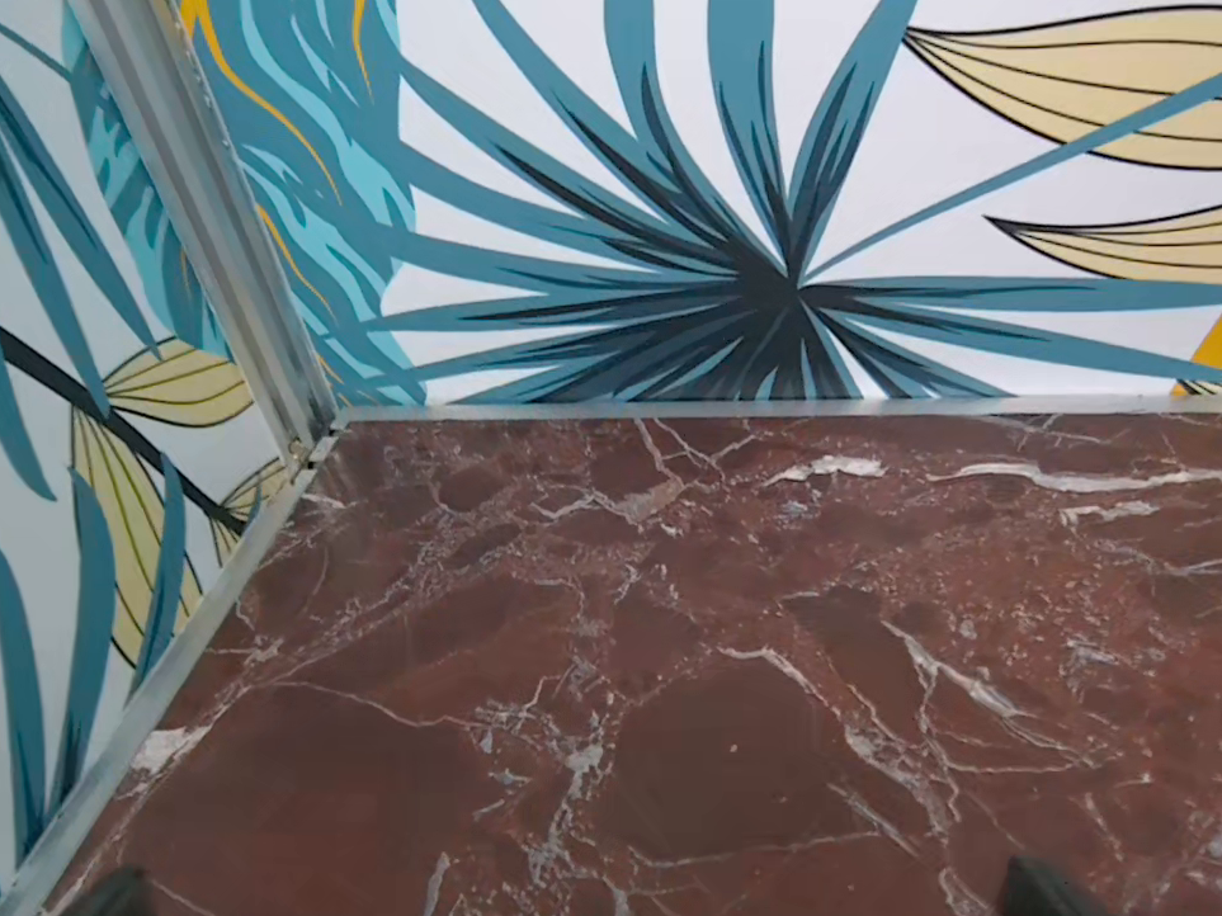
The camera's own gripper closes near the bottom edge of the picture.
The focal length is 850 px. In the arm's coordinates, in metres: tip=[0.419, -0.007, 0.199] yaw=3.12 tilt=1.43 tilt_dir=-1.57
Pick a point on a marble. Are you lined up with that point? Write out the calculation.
Marble: at (635, 719)
Going straight down, the gripper lands: below the image
Offset right in the image ≈ -0.002 m
Offset up in the image ≈ 0.159 m
Image right, in the arm's axes = (cos(yaw), sin(yaw)) = (cos(3.12), sin(3.12)) = (-1.000, 0.022)
Image up, in the arm's axes = (-sin(yaw), cos(yaw)) = (-0.022, -1.000)
Move = offset right * image right + offset up * image up = -0.002 * (-1.000, 0.022) + 0.159 * (-0.022, -1.000) = (-0.001, -0.159) m
New position = tip + move = (0.419, -0.007) + (-0.001, -0.159) = (0.418, -0.166) m
Length of the move = sqrt((-0.001)^2 + (-0.159)^2) = 0.159 m
Lined up (within 0.02 m)? 0.159 >= 0.02, so no
